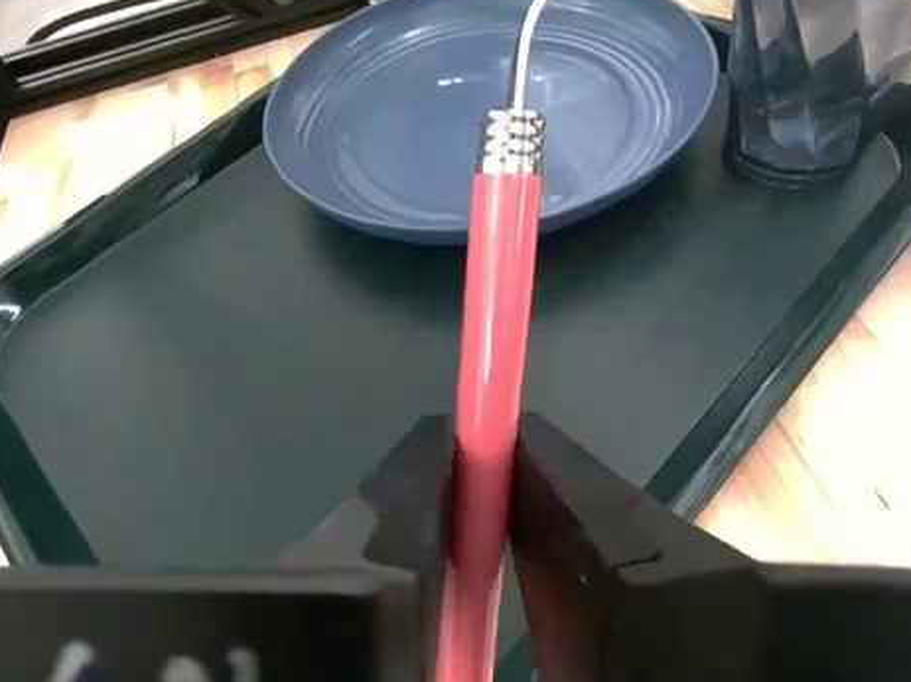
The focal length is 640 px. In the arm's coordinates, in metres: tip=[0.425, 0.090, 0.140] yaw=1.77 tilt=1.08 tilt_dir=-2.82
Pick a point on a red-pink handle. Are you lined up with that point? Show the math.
Red-pink handle: pixel (497, 261)
Going straight down, the gripper lands at: (473, 441)
Error right in the image ≈ 0.009 m
Error up in the image ≈ 0.009 m
Image right, in the arm's axes = (cos(yaw), sin(yaw)) = (cos(1.77), sin(1.77)) = (-0.198, 0.980)
Image up, in the arm's axes = (-sin(yaw), cos(yaw)) = (-0.980, -0.198)
Move = error right · image right + error up · image up = 0.009 · (-0.198, 0.980) + 0.009 · (-0.980, -0.198) = (-0.011, 0.007) m
Goal = tip + move = (0.425, 0.090) + (-0.011, 0.007) = (0.414, 0.097) m
Distance to move = √((-0.011)² + 0.007²) = 0.013 m
Lined up (within 0.02 m)? 0.013 < 0.02, so yes
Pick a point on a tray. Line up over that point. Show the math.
Tray: pixel (192, 361)
Going straight down, the gripper lands at: (473, 441)
Error right in the image ≈ -0.153 m
Error up in the image ≈ 0.138 m
Image right, in the arm's axes = (cos(yaw), sin(yaw)) = (cos(1.77), sin(1.77)) = (-0.198, 0.980)
Image up, in the arm's axes = (-sin(yaw), cos(yaw)) = (-0.980, -0.198)
Move = error right · image right + error up · image up = -0.153 · (-0.198, 0.980) + 0.138 · (-0.980, -0.198) = (-0.105, -0.177) m
Goal = tip + move = (0.425, 0.090) + (-0.105, -0.177) = (0.320, -0.087) m
Distance to move = √((-0.105)² + (-0.177)²) = 0.206 m
Already lined up (within 0.02 m)? 0.206 ≥ 0.02, so no
